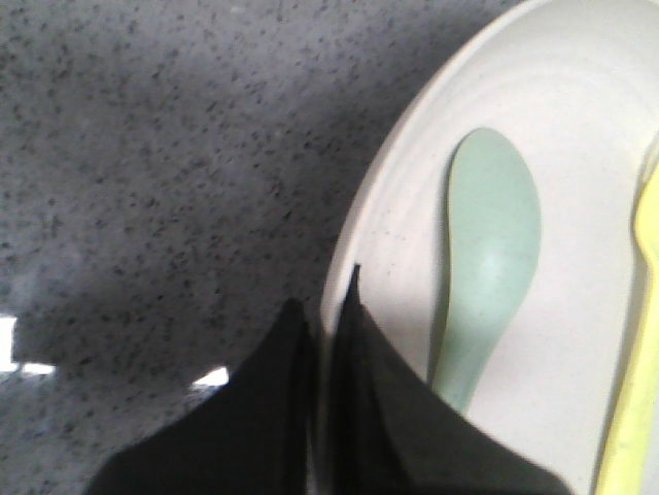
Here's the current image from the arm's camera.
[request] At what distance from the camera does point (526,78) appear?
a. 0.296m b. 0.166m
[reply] b.
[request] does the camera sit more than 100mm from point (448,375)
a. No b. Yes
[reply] b.
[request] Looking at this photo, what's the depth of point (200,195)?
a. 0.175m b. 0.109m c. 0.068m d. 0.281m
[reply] a.
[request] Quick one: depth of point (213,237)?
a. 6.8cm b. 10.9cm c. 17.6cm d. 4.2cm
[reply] c.
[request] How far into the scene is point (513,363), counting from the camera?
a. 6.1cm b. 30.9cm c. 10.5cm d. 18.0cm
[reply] d.
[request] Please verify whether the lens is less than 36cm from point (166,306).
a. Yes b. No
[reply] a.
